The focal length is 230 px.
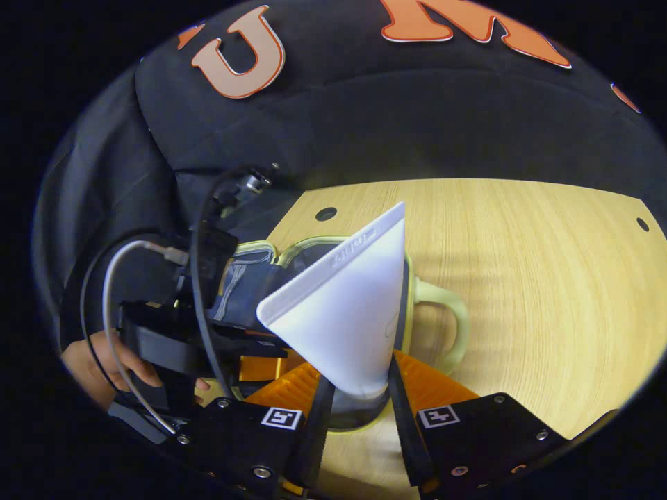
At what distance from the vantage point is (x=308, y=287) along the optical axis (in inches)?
2.65

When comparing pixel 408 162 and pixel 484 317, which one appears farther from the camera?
pixel 408 162

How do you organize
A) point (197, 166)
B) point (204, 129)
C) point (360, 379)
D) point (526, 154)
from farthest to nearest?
1. point (197, 166)
2. point (204, 129)
3. point (526, 154)
4. point (360, 379)

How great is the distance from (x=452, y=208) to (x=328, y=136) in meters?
0.323

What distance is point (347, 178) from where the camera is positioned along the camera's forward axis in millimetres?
560

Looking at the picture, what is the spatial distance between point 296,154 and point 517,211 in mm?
529

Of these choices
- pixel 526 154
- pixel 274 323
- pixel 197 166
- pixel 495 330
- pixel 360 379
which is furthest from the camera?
pixel 197 166

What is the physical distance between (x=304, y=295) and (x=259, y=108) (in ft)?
1.726

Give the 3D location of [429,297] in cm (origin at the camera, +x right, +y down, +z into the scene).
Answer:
(11.1, 6.3, 23.9)

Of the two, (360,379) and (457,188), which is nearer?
(360,379)

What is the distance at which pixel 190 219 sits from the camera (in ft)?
1.845

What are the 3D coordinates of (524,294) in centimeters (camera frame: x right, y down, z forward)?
(27.2, 7.2, 22.5)

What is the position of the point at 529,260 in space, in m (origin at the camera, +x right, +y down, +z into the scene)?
(0.313, 0.016, 0.256)

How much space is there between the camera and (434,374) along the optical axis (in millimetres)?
96

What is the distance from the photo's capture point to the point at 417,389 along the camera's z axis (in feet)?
0.273

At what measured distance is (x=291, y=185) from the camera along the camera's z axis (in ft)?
2.061

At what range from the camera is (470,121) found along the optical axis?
0.971 ft

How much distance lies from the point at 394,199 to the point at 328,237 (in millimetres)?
239

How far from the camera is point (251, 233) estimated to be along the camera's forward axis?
2.184ft

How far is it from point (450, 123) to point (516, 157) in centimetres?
17.3

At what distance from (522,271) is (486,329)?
129 mm

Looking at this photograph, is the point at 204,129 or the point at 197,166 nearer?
the point at 204,129

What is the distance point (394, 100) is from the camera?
316 mm
